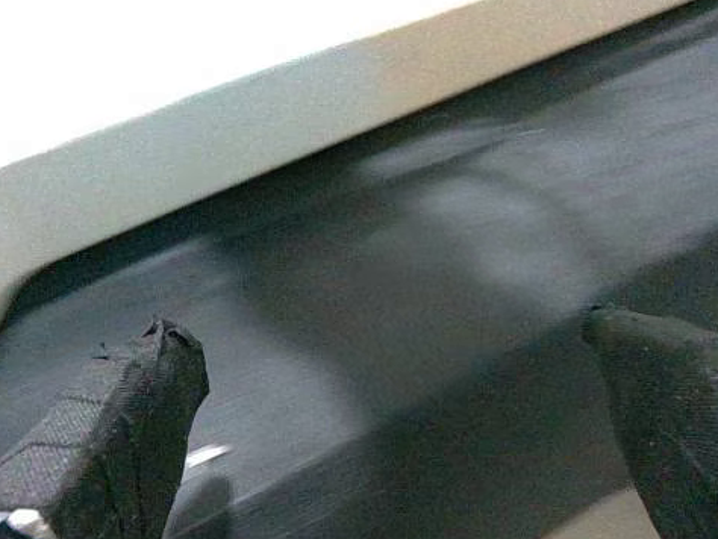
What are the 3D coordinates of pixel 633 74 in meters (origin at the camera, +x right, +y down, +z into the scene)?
(0.109, -0.077, 0.248)

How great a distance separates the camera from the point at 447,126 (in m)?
0.216

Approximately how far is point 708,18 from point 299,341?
0.259 meters

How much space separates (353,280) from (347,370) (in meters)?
0.026

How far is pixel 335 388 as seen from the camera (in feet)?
0.459

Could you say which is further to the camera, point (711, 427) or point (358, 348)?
point (358, 348)

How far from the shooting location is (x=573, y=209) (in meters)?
0.189

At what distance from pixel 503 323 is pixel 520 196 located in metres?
0.053

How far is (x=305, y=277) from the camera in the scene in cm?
16.2

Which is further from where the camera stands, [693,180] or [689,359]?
[693,180]

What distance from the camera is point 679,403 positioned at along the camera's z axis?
7.9 centimetres

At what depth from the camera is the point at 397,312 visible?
156 mm

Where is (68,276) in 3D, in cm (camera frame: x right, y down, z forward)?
(-7.7, 0.2, 16.3)

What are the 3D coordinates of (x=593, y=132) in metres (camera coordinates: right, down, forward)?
(0.083, -0.048, 0.220)

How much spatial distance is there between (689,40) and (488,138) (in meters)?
0.126

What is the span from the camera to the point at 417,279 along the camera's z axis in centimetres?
16.6

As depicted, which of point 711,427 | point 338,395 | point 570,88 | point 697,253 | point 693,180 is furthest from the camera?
point 570,88

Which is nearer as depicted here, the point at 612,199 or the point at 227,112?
the point at 227,112

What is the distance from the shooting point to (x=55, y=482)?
6.1 centimetres

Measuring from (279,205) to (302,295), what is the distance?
0.039 metres

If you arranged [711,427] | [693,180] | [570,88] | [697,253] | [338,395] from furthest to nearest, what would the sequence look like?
1. [570,88]
2. [693,180]
3. [697,253]
4. [338,395]
5. [711,427]

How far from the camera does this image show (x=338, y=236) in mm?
178
